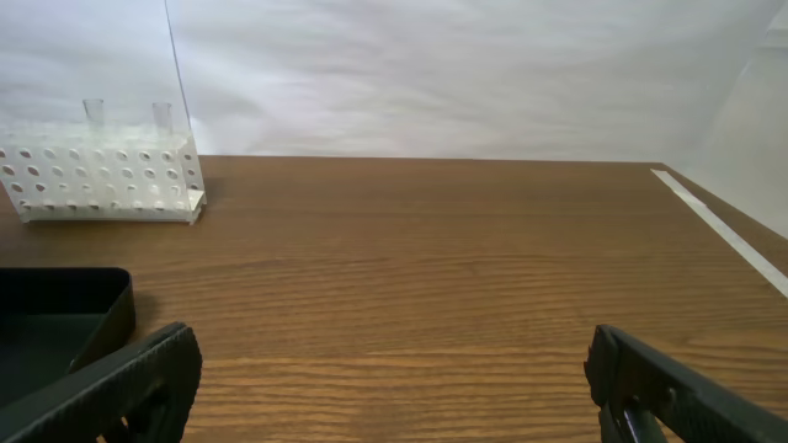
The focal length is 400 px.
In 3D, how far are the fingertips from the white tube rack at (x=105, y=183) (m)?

0.445 m

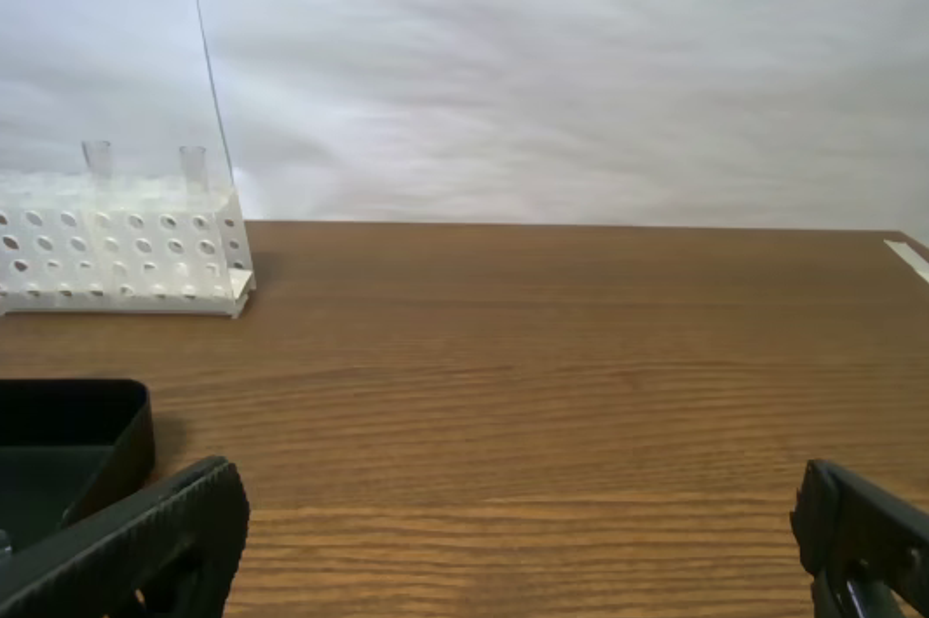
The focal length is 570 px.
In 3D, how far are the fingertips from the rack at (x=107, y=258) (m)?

0.447 m

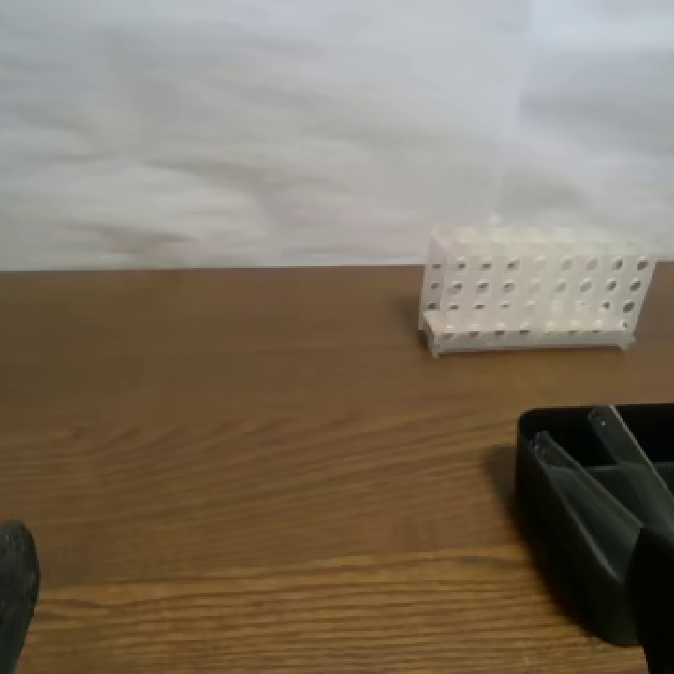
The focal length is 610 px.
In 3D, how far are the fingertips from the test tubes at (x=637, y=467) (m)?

0.341 m

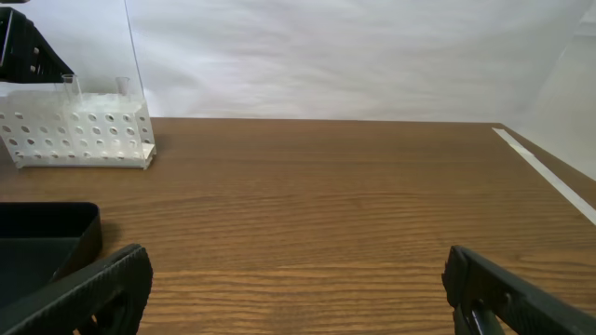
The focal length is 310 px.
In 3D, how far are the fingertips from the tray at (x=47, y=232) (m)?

0.344 m

